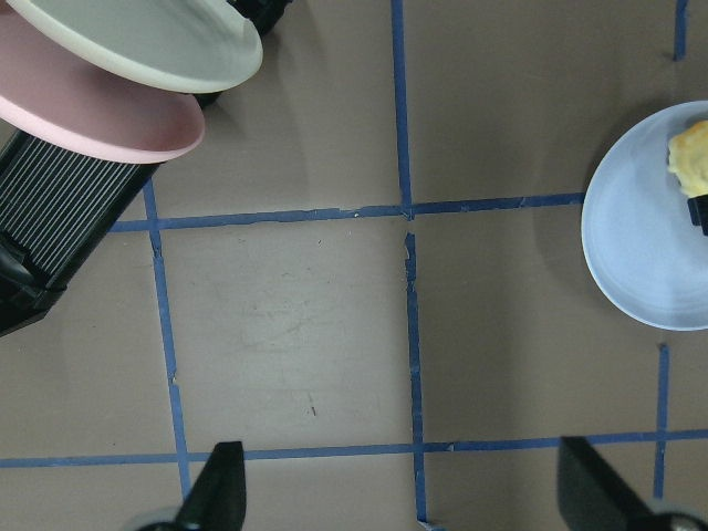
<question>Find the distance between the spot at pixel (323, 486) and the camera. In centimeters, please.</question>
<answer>The depth is 53.0 centimeters.</answer>
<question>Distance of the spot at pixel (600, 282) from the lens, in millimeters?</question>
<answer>Approximately 457 millimeters.</answer>
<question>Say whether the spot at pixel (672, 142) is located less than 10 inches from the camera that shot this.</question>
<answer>no</answer>
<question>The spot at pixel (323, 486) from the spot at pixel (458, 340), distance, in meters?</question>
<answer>Best guess: 0.207 meters.</answer>
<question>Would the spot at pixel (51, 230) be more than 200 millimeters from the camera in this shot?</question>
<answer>yes</answer>
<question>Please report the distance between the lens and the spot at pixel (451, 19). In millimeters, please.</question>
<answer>Its depth is about 449 millimeters.</answer>
